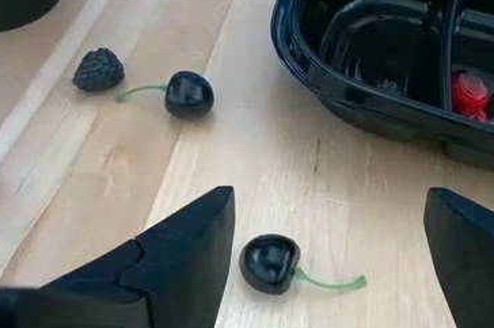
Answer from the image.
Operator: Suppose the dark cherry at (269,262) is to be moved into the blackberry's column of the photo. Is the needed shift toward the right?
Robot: No.
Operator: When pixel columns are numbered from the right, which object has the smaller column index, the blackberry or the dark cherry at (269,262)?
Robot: The dark cherry.
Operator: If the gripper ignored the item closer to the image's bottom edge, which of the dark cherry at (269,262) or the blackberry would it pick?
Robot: The blackberry.
